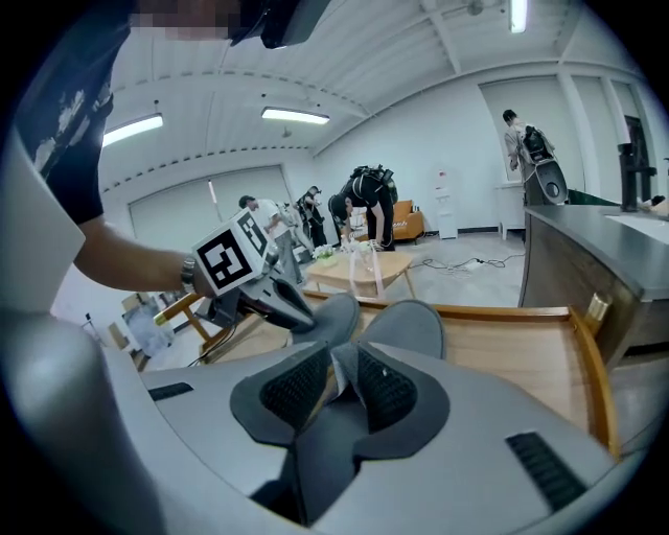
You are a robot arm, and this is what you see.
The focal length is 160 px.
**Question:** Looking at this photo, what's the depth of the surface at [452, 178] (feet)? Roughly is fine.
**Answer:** 7

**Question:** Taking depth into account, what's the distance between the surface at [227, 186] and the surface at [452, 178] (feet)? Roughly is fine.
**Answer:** 14

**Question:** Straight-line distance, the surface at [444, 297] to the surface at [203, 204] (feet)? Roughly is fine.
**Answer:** 13

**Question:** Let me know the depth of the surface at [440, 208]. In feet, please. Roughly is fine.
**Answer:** 8

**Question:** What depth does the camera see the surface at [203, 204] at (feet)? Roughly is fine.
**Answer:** 8

